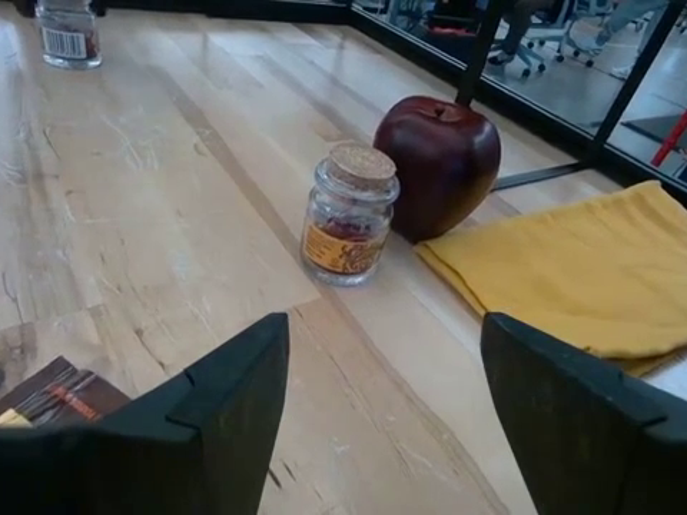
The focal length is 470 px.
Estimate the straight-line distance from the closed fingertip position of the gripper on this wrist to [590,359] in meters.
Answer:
0.044

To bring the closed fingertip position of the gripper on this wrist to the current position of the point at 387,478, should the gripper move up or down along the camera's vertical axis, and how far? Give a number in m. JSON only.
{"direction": "down", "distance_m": 0.057}

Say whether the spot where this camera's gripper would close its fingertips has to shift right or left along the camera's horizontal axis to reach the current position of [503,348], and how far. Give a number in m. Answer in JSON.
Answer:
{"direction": "right", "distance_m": 0.021}

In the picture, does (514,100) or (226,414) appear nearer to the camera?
(226,414)

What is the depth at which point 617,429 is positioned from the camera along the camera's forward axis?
61mm

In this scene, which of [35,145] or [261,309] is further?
[35,145]

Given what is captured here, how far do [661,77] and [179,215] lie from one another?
182.28 inches

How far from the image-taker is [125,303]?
0.193 m

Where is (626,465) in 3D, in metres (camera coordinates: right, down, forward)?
(0.037, 0.027, 0.060)

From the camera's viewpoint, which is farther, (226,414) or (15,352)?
(15,352)

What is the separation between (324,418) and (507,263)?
14.4 centimetres

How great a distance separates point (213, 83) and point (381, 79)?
0.587 ft

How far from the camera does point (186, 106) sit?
1.134 ft

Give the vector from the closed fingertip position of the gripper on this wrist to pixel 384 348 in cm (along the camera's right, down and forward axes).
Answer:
(0.6, 2.2, 9.3)

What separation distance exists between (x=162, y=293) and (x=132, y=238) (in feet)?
0.136

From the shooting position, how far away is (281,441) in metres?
0.161

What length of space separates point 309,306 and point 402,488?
0.087 m

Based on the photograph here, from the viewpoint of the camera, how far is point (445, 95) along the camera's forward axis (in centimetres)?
48.6

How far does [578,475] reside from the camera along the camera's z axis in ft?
0.233

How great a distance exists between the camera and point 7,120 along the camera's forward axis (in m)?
0.282

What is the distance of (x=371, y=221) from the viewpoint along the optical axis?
0.208 metres

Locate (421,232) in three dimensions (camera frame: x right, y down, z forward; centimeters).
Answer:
(4.3, -1.4, 25.6)

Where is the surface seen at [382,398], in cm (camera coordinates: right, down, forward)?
(1.6, 5.5, 18.3)

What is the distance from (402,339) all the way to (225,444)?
150 millimetres

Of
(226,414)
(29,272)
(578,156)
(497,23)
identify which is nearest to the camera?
(226,414)

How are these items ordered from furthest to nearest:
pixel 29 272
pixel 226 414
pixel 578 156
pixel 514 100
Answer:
pixel 514 100 > pixel 578 156 > pixel 29 272 > pixel 226 414

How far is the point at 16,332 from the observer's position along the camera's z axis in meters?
0.173
